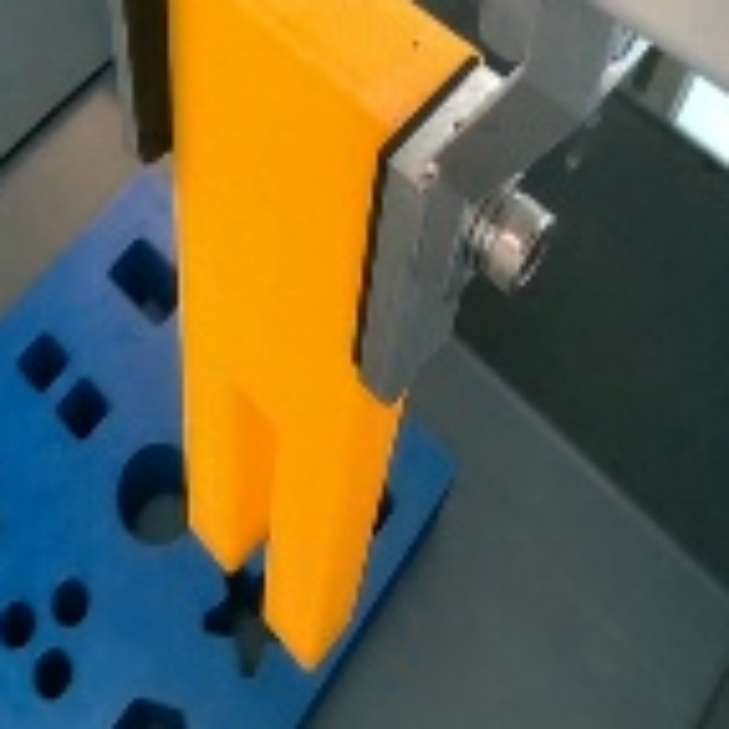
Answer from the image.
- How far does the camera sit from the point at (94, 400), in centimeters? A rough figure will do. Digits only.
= 42
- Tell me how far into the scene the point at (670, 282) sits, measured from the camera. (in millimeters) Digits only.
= 414
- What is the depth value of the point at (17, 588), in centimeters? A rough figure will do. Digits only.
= 36
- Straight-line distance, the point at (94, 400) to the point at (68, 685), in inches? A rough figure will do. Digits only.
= 4
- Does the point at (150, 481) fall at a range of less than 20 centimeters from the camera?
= Nope.
